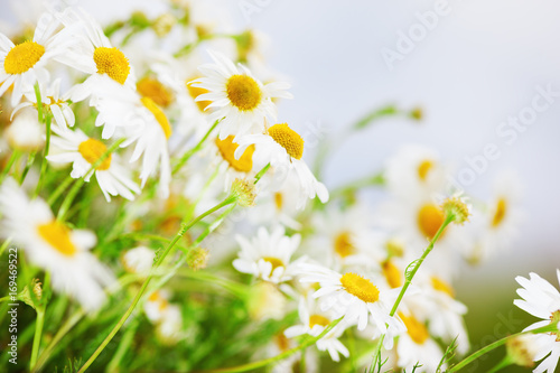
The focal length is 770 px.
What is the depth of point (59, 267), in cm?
19.3
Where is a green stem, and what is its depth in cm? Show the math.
Location: (150, 277)
Edges: (78, 371), (229, 196)
Size in pixels = √((229 − 78)² + (371 − 196)²) = 231 px
Real size ≈ 7.0 cm
Distance = focal length × real size ÷ size in pixels = 770 × 7.0 ÷ 231 = 23.3 cm
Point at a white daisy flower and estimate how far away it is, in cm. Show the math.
Location: (355, 300)
Edges: (300, 266), (403, 329)
Size in pixels = √((403 − 300)² + (329 − 266)²) = 121 px
Real size ≈ 4.0 cm
Distance = focal length × real size ÷ size in pixels = 770 × 4.0 ÷ 121 = 25.5 cm
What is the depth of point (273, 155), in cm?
23.9
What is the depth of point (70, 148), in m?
0.260
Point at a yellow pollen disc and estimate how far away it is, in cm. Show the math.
Location: (158, 115)
Edges: (145, 98), (170, 134)
Size in pixels = √((170 − 145)² + (134 − 98)²) = 44 px
Real size ≈ 1.5 cm
Distance = focal length × real size ÷ size in pixels = 770 × 1.5 ÷ 44 = 26.2 cm
